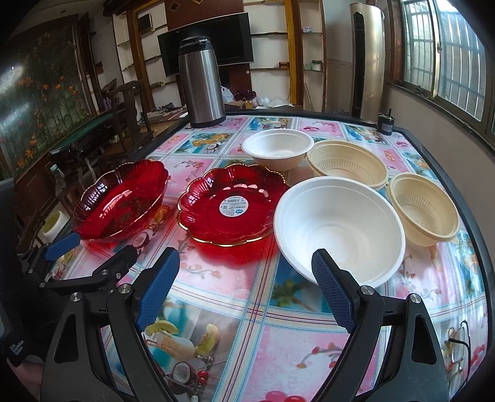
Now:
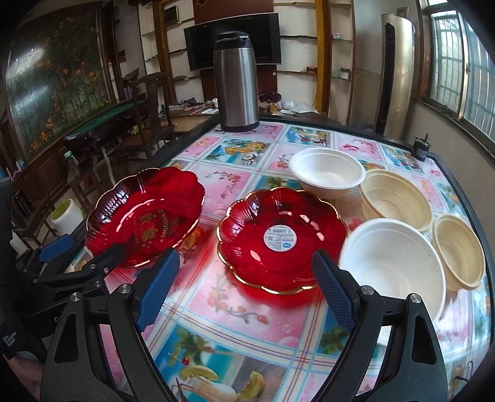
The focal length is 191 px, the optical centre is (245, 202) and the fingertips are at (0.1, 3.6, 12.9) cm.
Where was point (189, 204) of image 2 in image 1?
[158, 189]
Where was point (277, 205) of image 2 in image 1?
[231, 179]
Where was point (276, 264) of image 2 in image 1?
[230, 227]
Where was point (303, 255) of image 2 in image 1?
[253, 218]
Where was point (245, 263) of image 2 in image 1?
[202, 228]
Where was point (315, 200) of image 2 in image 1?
[264, 171]
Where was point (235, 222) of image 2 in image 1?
[192, 194]
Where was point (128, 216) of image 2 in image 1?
[109, 206]
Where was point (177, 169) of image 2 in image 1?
[148, 161]
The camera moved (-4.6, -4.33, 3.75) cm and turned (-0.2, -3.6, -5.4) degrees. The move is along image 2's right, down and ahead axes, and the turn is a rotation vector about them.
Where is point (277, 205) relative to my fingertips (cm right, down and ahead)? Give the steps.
In image 1: (231, 179)
Lens distortion: small
Corrected for the turn = (231, 179) rotated by (0.2, 3.6, 5.4) degrees = (245, 178)
Disparity in x = 245 - 277 = -32 px
Pixels from centre = 245 - 245 = 0 px
Depth = (focal length * move right - pixels from centre * move ahead) / disparity = (191 * (-4.6) - 0 * 3.75) / (-32) = (-878.6 - 0) / (-32) = -878.6 / (-32) = 27.5 cm
Right of the camera = (x - centre x) * depth / focal length = (277 - 245) * 27.5 / 191 = 4.6 cm
Down from the camera = (y - centre y) * depth / focal length = (205 - 202) * 27.5 / 191 = 0.4 cm
Offset = (right, down, depth) - fingertips = (4.6, 0.4, 27.5) - (0.1, 3.6, 12.9) = (4.5, -3.2, 14.6) cm
Between the fingers? no
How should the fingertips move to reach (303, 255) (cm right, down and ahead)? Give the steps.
In image 1: (253, 218)
Lens distortion: too large to triangulate
Depth ≈ 22.6 cm
Right of the camera ≈ 7.3 cm
Down from the camera ≈ 6.7 cm
Offset = (right, down, depth) - fingertips = (7.3, 6.7, 22.6) - (0.1, 3.6, 12.9) = (7.2, 3.1, 9.7) cm
Between the fingers? no
